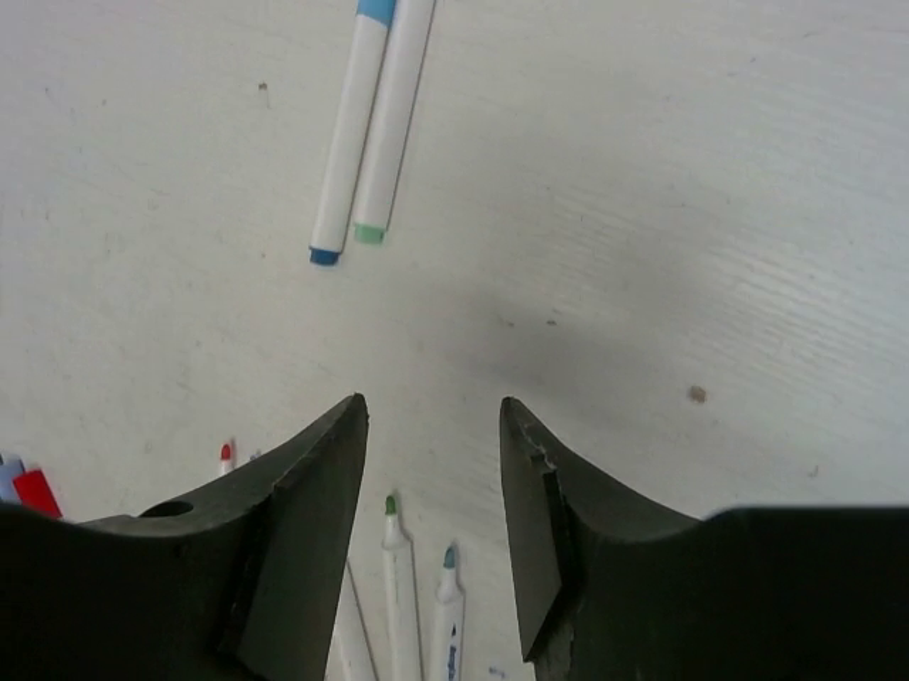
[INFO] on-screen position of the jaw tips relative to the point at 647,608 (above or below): Above.
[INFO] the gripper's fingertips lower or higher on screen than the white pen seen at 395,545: Higher.
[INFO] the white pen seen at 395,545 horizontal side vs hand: Left.
